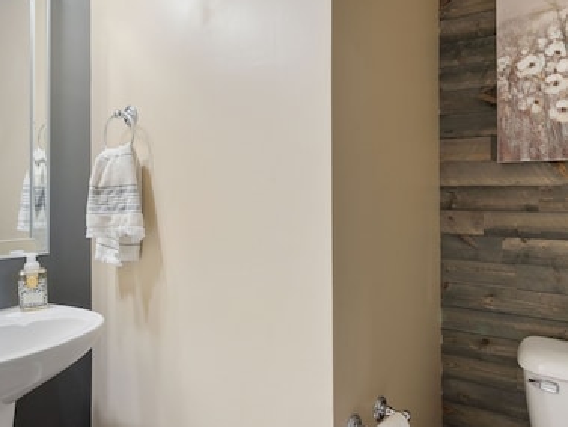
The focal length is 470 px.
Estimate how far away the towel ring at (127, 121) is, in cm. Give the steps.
Edges: (132, 105), (132, 144)
Physical span ≈ 13.7 cm
Apparent span = 144 − 105 = 39 px
Distance from the camera = focal length × physical span / apparent span = 470 × 13.7 / 39 = 165.1 cm
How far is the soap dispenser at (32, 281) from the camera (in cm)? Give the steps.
Edges: (31, 253), (33, 309)
Physical span ≈ 18.6 cm
Apparent span = √((33 − 31)² + (309 − 253)²) = 56 px
Distance from the camera = focal length × physical span / apparent span = 470 × 18.6 / 56 = 156.1 cm
